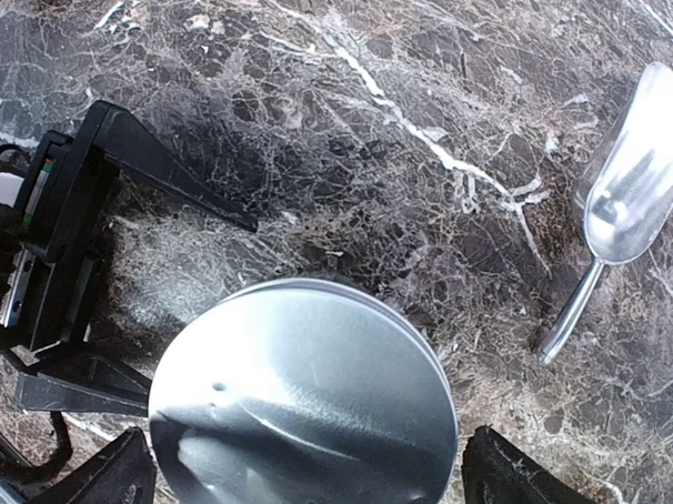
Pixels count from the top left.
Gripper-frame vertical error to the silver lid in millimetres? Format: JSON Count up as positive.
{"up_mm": 16}

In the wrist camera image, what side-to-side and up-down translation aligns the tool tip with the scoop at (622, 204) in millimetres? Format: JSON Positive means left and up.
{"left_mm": -167, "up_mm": 49}

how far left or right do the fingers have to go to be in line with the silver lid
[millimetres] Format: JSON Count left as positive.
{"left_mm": 2}

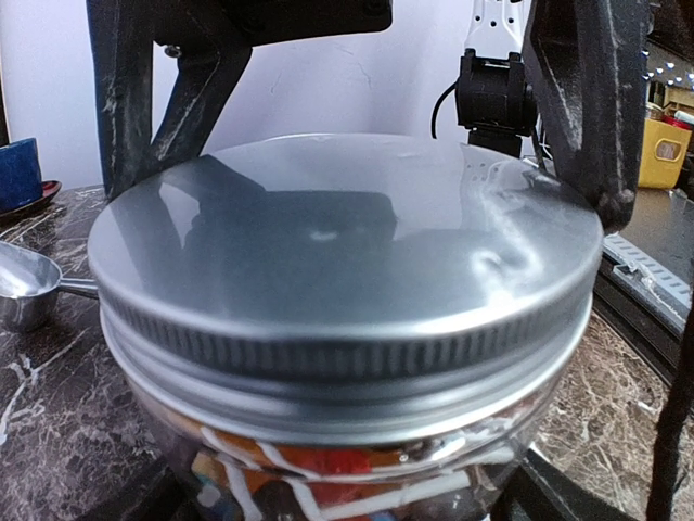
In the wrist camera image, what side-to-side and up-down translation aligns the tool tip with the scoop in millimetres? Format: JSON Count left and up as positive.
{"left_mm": 199, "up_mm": 1}

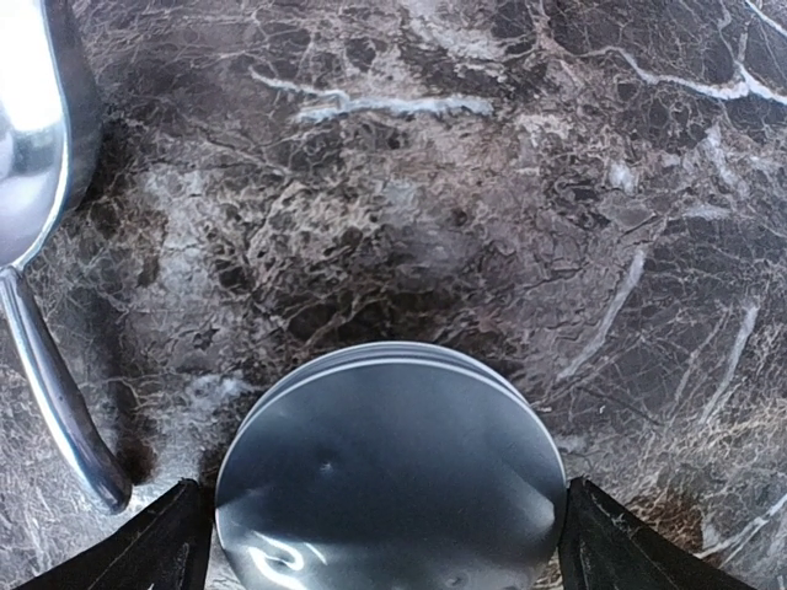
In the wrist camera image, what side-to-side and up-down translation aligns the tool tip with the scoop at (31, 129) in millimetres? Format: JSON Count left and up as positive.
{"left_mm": 90, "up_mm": 93}

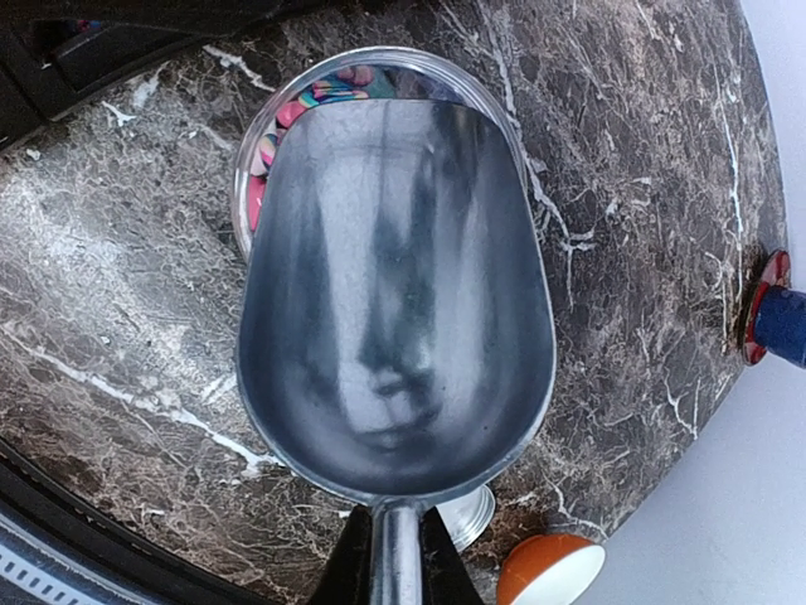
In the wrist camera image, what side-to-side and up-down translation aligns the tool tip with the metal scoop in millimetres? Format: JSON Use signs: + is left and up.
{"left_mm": 0, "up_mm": 49}

